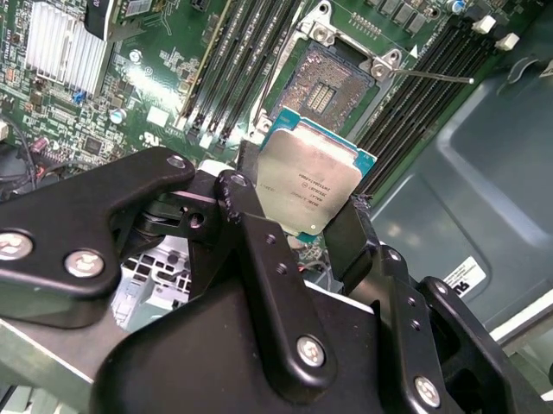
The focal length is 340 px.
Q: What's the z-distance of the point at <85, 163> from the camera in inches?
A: Around 10.4 in.
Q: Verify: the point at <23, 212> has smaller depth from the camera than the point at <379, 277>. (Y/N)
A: Y.
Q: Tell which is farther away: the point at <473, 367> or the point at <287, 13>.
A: Probably the point at <287, 13>.
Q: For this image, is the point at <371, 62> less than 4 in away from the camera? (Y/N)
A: N.
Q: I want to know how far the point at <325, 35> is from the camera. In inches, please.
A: Depth: 8.4 in.
